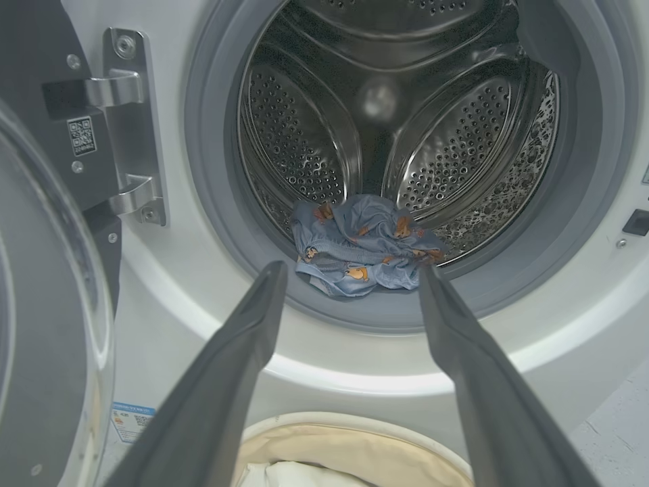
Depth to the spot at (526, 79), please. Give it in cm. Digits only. 51.0
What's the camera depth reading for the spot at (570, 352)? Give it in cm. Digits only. 31.3
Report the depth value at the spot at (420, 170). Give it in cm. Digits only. 62.9
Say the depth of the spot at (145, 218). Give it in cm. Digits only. 29.9
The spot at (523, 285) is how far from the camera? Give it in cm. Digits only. 29.7
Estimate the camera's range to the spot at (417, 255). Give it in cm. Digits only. 40.3
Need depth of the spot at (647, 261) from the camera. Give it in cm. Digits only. 26.4
